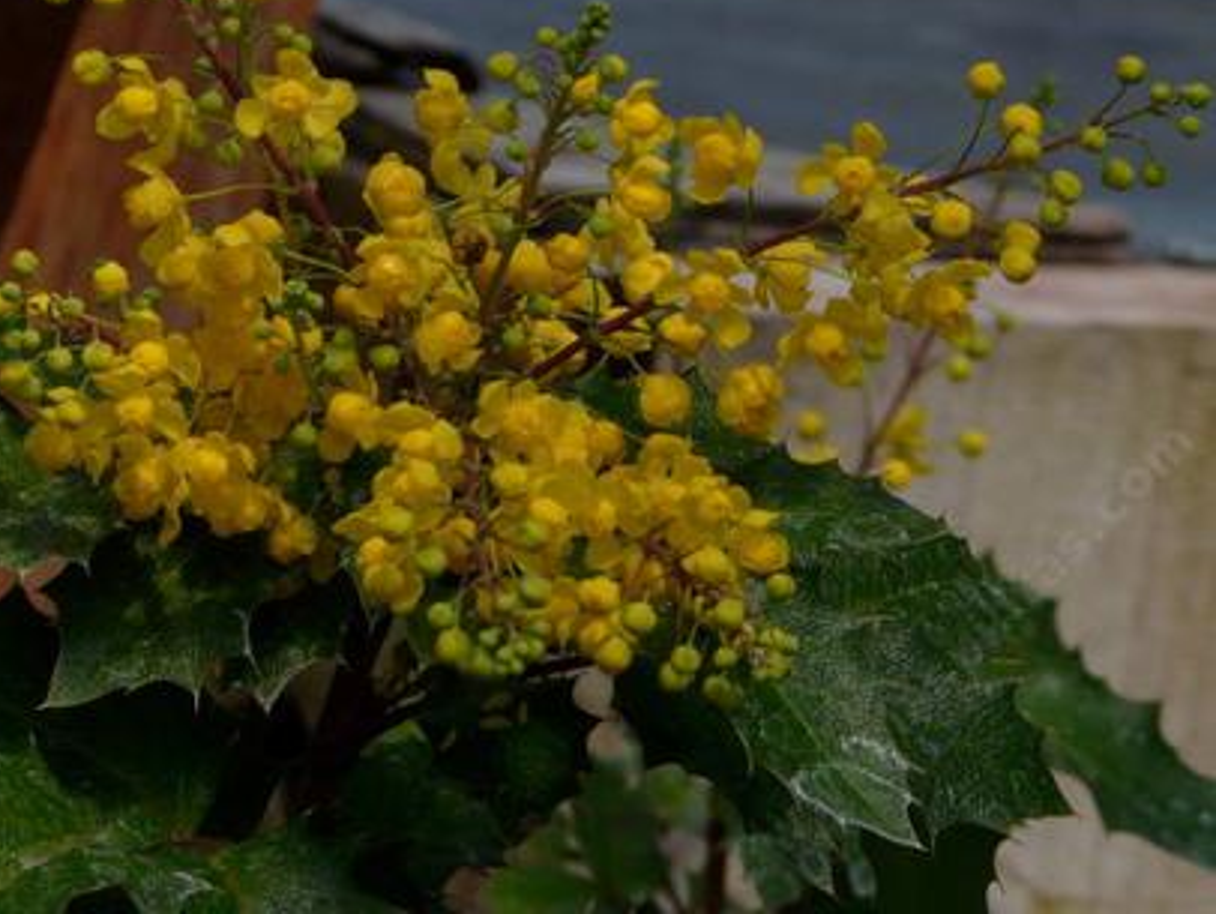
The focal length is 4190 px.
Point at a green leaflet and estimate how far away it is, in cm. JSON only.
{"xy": [879, 654], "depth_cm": 34.4}
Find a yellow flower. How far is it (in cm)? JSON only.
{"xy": [298, 106], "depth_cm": 33.4}
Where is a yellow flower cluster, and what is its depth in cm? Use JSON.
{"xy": [492, 337], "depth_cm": 33.6}
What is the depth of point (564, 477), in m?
0.321
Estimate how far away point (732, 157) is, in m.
0.333
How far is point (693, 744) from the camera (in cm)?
34.7
